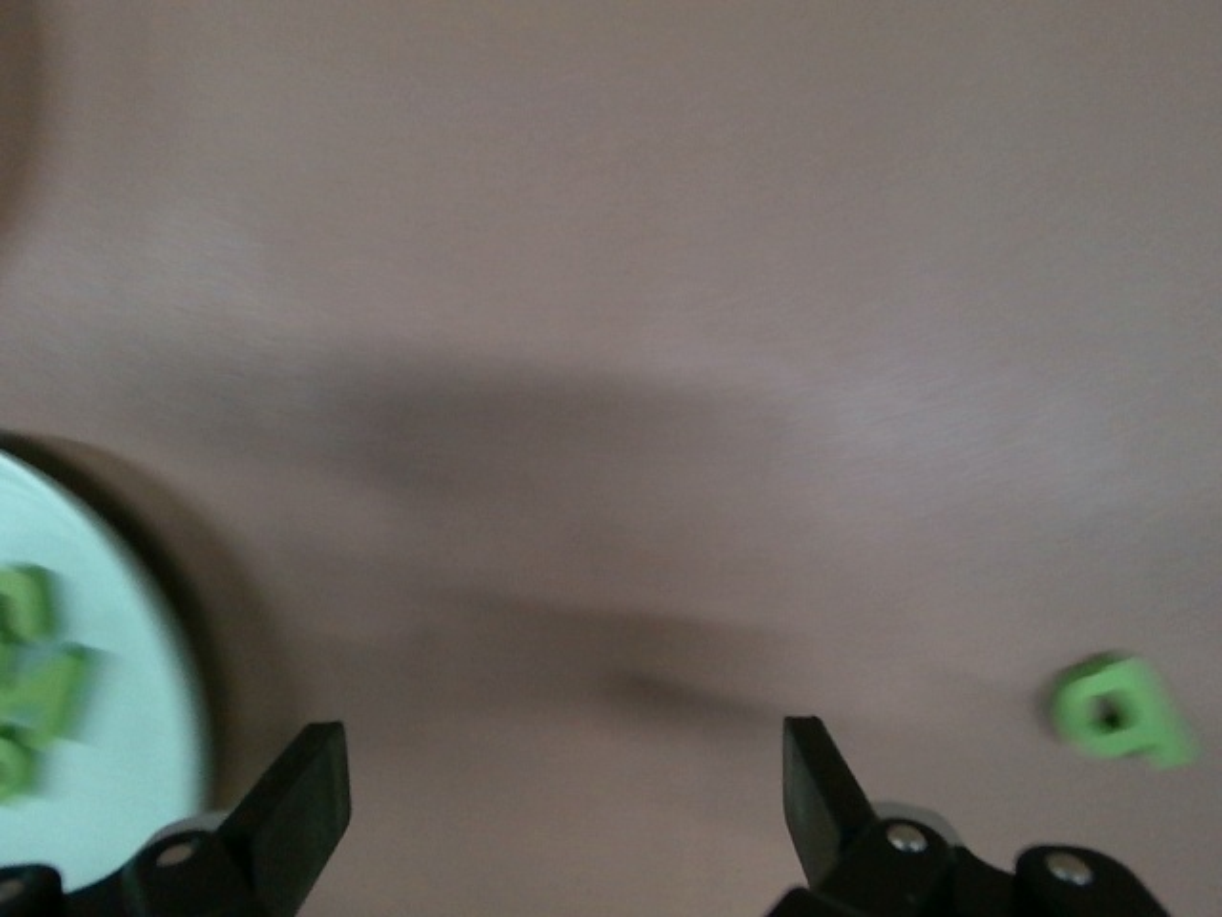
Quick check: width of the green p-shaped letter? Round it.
3 centimeters.

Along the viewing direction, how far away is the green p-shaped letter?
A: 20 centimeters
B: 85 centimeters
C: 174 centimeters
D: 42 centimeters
A

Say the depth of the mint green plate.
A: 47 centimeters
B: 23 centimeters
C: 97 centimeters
B

